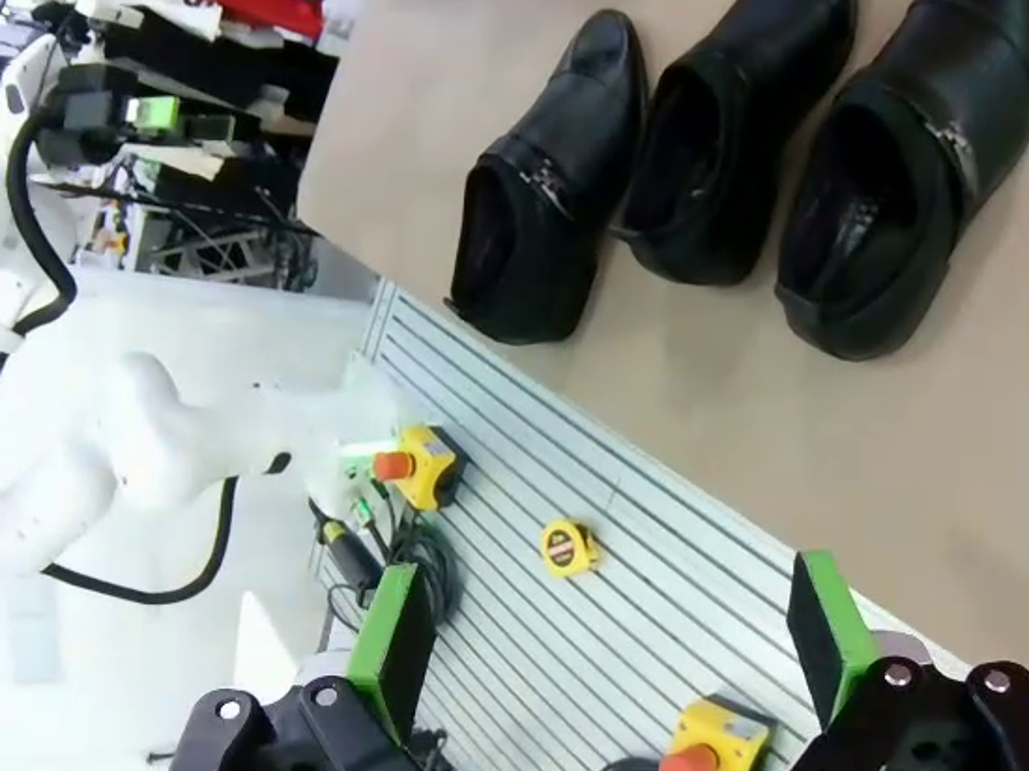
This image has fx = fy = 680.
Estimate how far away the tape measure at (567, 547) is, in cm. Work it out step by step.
Real span ≈ 5.8 cm
Edges: (557, 520), (578, 573)
Span in the image = sqrt((578 - 557)^2 + (573 - 520)^2) = 57 px
Distance from the camera = focal length * real span / span in the image = 680 * 5.8 / 57 = 69.2 cm
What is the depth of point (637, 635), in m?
0.644
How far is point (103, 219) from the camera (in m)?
2.709
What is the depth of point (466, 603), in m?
0.814
